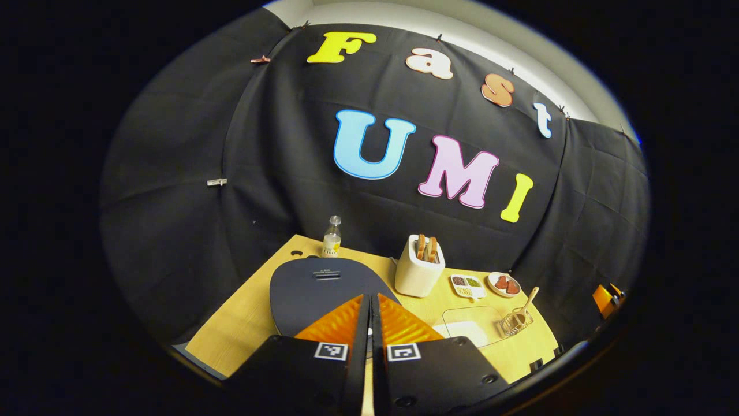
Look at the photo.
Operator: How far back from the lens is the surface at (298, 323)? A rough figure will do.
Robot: About 21 cm.
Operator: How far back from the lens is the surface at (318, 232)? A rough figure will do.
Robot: About 80 cm.
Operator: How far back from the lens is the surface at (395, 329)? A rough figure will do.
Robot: About 9 cm.
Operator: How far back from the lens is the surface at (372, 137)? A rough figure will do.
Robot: About 69 cm.
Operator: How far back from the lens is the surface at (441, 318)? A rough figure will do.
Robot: About 45 cm.
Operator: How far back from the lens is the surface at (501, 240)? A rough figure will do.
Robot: About 80 cm.
